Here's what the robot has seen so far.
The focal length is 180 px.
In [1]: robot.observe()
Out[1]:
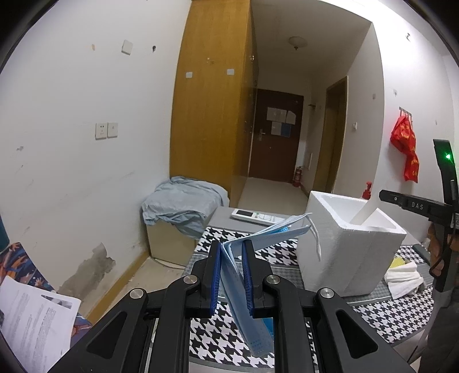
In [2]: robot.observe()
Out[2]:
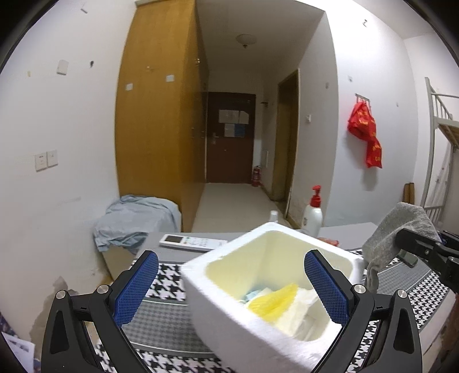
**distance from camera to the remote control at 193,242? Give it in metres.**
0.47

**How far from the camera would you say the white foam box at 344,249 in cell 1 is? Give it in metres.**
0.22

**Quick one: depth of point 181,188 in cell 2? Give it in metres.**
1.46

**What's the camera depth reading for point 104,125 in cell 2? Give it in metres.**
1.00

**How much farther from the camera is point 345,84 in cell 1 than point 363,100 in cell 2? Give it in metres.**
0.48

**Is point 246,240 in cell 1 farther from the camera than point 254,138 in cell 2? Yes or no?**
no

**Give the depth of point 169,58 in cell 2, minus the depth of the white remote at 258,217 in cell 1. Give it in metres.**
0.45

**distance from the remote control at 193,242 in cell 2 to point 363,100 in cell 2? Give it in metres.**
1.77

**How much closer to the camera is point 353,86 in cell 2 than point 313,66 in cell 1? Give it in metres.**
1.36

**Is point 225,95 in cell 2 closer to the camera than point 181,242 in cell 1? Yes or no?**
no

